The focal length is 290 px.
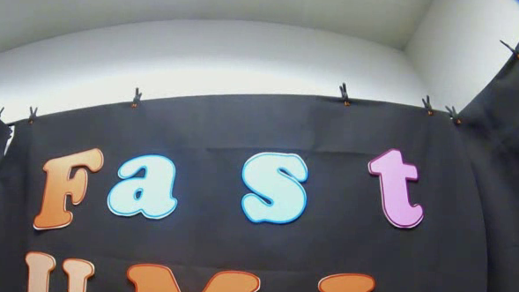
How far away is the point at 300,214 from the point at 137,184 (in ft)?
1.537

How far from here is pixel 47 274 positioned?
627 mm

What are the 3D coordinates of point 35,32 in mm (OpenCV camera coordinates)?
(-2382, -1785, 2411)

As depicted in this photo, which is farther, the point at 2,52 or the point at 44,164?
the point at 2,52

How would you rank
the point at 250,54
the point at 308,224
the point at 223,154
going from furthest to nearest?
the point at 250,54
the point at 223,154
the point at 308,224

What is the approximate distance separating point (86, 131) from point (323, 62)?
2.115 metres

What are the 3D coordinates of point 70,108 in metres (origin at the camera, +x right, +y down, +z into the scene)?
(-0.798, -0.240, 1.081)

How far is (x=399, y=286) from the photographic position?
591mm

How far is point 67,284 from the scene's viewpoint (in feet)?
2.011

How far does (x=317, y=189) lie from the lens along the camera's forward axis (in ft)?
2.460

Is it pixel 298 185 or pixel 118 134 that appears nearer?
pixel 298 185

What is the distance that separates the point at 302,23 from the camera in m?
2.810

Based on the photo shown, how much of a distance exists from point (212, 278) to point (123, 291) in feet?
0.828

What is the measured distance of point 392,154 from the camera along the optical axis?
83.1cm

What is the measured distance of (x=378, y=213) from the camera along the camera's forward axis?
0.714 metres

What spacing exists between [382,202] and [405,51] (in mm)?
2976

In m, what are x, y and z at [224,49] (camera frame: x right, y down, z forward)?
(-0.250, -0.986, 2.429)

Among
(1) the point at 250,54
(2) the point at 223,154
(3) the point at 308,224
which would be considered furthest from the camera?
(1) the point at 250,54

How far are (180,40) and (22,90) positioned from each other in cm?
156.9

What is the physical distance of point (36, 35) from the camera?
2.443 meters

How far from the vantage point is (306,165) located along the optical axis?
0.795 metres

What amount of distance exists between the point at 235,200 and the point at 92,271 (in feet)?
1.526
